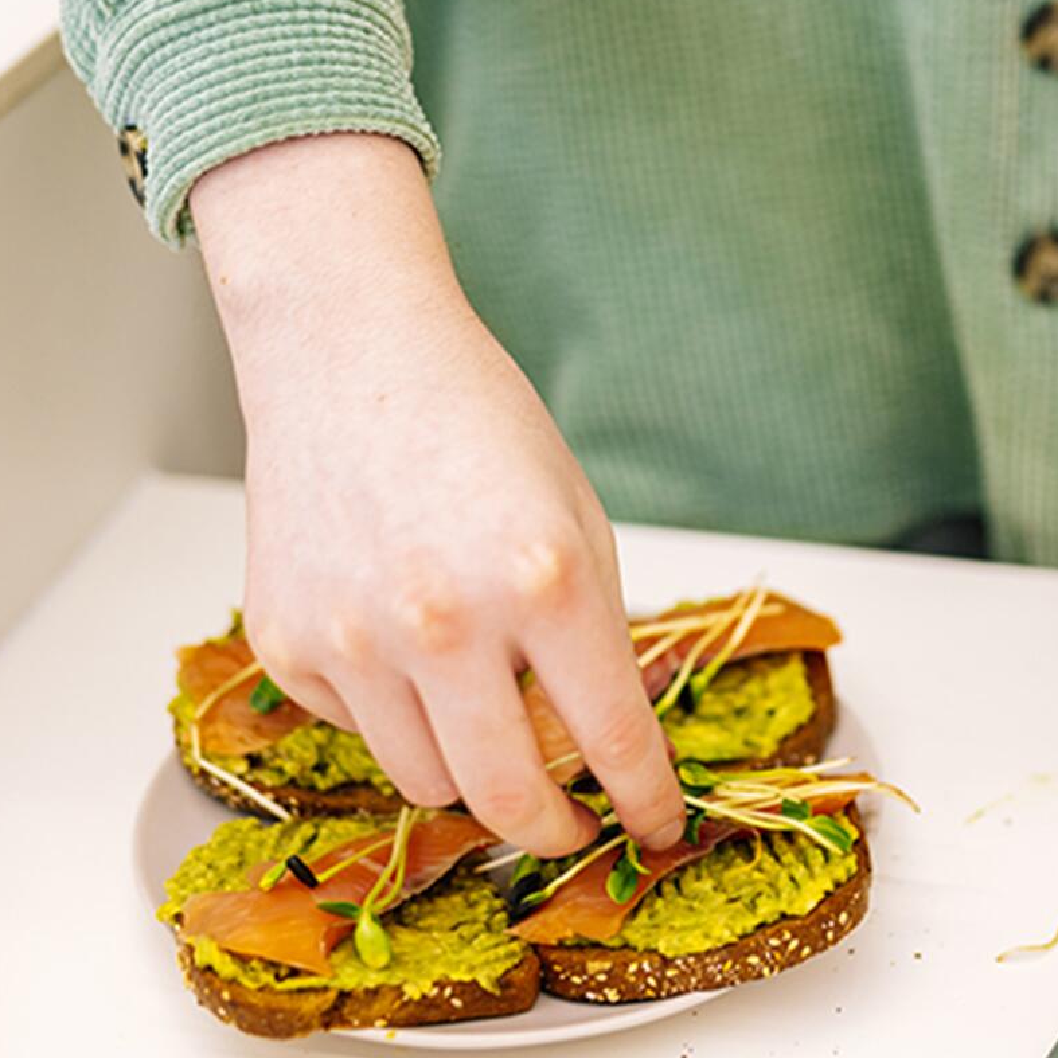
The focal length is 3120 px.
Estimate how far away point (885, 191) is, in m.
1.15
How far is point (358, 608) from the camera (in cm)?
81.5
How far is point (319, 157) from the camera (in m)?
0.88
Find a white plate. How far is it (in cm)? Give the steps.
Location: (546, 1023)
Edge pixels: (140, 873), (731, 988)
Span in pixels = √((731 - 140)² + (988 - 873)²) = 602 px
Real span ≈ 17.9 cm
Depth = focal length · real span / span in pixels = 3120 · 17.9 / 602 = 92.8 cm
